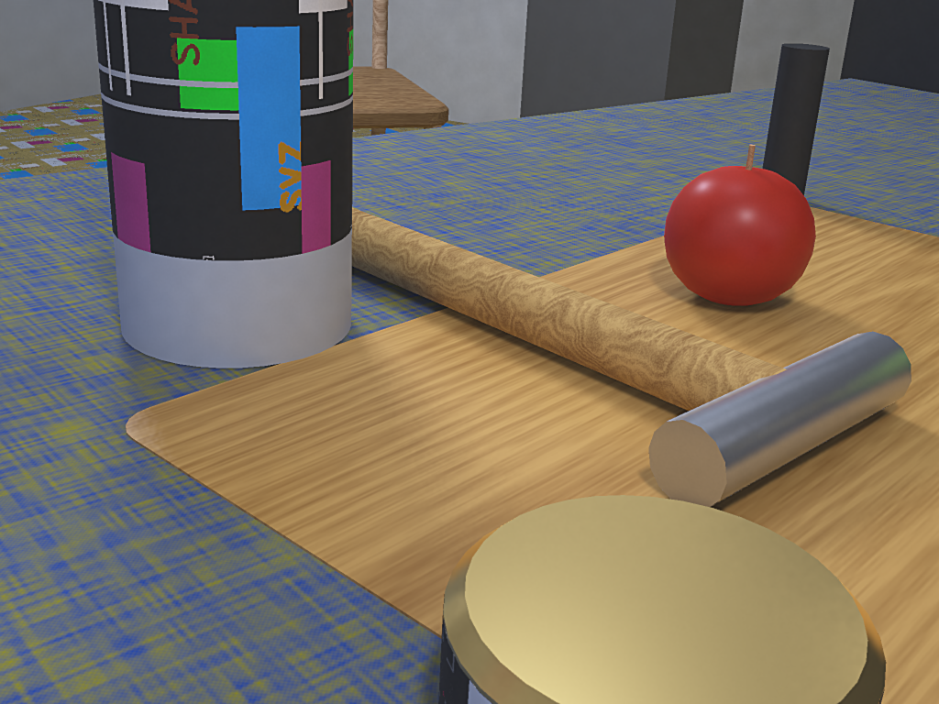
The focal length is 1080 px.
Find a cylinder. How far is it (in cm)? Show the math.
Position in the image: (795, 111)
Opposite edges: (771, 113), (816, 121)
Span in the image = sqrt((816 - 771)^2 + (121 - 113)^2) = 46 px
Actual span: about 2.5 cm
Depth = focal length * actual span / span in the image = 1080 * 2.5 / 46 = 58.7 cm
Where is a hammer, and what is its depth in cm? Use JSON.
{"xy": [657, 363], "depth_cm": 36.1}
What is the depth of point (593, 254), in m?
0.529
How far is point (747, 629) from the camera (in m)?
0.203
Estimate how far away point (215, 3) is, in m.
0.335
